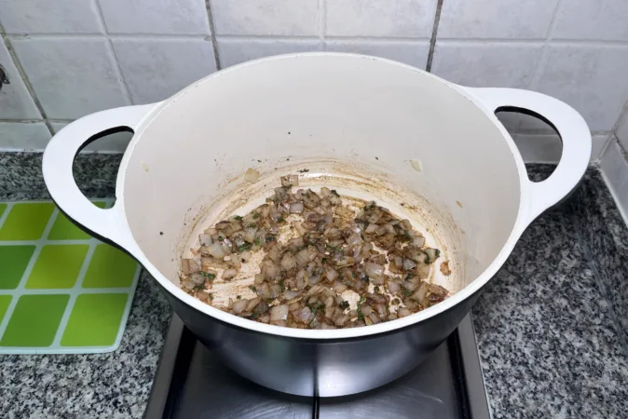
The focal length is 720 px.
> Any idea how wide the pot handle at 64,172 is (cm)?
5.5 cm
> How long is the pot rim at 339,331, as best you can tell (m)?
0.215 m
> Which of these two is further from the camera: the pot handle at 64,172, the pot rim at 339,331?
the pot handle
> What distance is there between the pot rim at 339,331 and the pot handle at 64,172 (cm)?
19.8 cm
